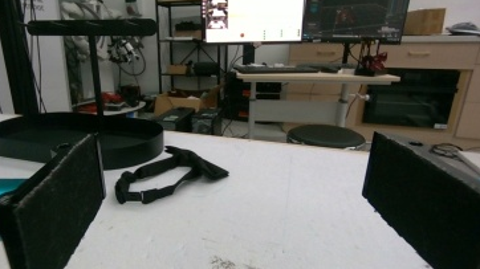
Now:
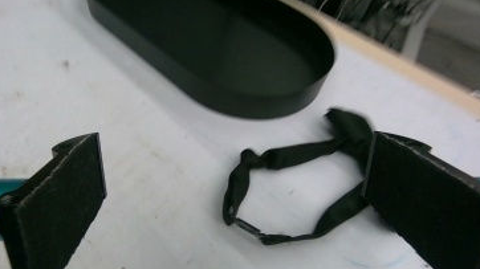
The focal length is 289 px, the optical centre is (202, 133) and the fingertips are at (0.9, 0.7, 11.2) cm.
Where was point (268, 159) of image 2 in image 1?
[138, 174]
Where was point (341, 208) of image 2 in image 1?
[184, 178]
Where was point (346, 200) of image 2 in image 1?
[186, 176]
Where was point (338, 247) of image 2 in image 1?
[188, 194]
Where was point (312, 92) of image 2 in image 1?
[155, 144]
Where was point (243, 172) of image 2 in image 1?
[124, 179]
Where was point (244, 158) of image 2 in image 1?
[123, 175]
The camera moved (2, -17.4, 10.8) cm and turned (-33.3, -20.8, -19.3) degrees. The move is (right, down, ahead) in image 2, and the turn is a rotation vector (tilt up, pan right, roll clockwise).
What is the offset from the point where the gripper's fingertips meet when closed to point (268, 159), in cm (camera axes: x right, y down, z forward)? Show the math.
In image 1: (138, 174)
Lens distortion: small
With the camera's turn undone = (138, 174) rotated by (33.3, 20.8, 19.3) degrees = (265, -9)
Parallax in y = -9 - 159 = -168 px
Pixels from centre = -9 - 133 = -142 px
Depth = (focal length * move down - pixels from centre * move ahead) / parallax = (289 * (-17.4) - (-142) * 10.8) / (-168) = (-5028.6 - (-1533.6)) / (-168) = -3495 / (-168) = 20.8 cm
Right of the camera = (x - centre x) * depth / focal length = (268 - 202) * 20.8 / 289 = 4.8 cm
Down from the camera = (y - centre y) * depth / focal length = (159 - 133) * 20.8 / 289 = 1.9 cm
Offset = (right, down, depth) - fingertips = (4.8, 1.9, 20.8) - (0.9, 0.7, 11.2) = (3.9, 1.2, 9.6) cm
Between the fingers? no
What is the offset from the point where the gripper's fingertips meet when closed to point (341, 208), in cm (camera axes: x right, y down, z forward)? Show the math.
In image 1: (184, 178)
Lens distortion: small
With the camera's turn undone = (184, 178) rotated by (33.3, 20.8, 19.3) degrees = (312, 11)
Parallax in y = 11 - 208 = -197 px
Pixels from centre = 11 - 133 = -122 px
Depth = (focal length * move down - pixels from centre * move ahead) / parallax = (289 * (-17.4) - (-122) * 10.8) / (-197) = (-5028.6 - (-1317.6)) / (-197) = -3711 / (-197) = 18.8 cm
Right of the camera = (x - centre x) * depth / focal length = (341 - 202) * 18.8 / 289 = 9.0 cm
Down from the camera = (y - centre y) * depth / focal length = (208 - 133) * 18.8 / 289 = 4.9 cm
Offset = (right, down, depth) - fingertips = (9.0, 4.9, 18.8) - (0.9, 0.7, 11.2) = (8.1, 4.2, 7.6) cm
Between the fingers? no
